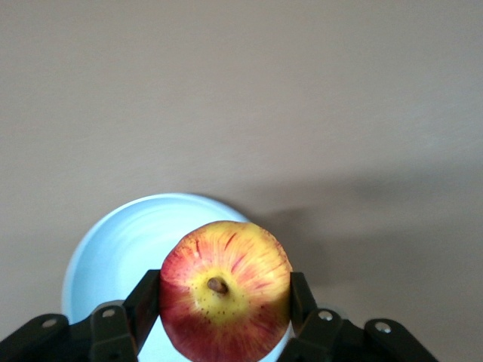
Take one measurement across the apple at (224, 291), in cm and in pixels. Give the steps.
Real span ≈ 6.3 cm
Edge pixels: (160, 291), (289, 291)
Span in the image = 289 - 160 = 129 px
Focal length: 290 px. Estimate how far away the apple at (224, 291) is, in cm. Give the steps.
Distance = focal length * real span / span in the image = 290 * 6.3 / 129 = 14.2 cm
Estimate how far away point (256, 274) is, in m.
0.133
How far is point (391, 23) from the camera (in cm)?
26.3
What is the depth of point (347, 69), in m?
0.266
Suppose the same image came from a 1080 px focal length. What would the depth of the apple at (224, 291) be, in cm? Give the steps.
Distance = focal length * real span / span in the image = 1080 * 6.3 / 129 = 52.7 cm
